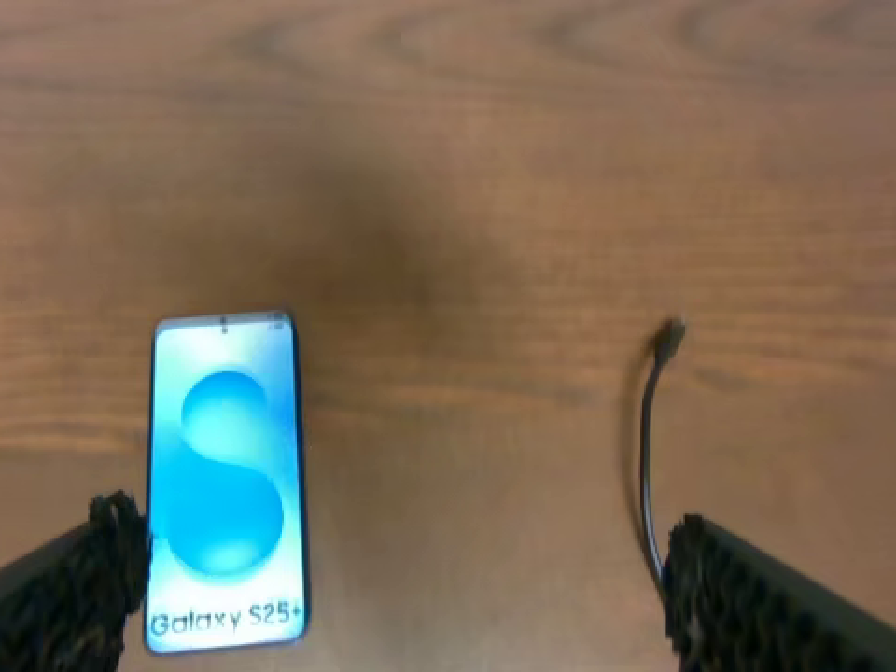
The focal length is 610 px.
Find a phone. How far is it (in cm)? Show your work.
Position in the image: (228, 579)
Opposite edges: (149, 486), (304, 479)
Size in the image = √((304 − 149)² + (486 − 479)²) = 155 px
Physical size ≈ 7.5 cm
Depth = focal length × physical size / size in the image = 610 × 7.5 / 155 = 29.5 cm
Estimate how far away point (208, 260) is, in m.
0.34
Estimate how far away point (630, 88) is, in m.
0.39
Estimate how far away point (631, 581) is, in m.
0.29
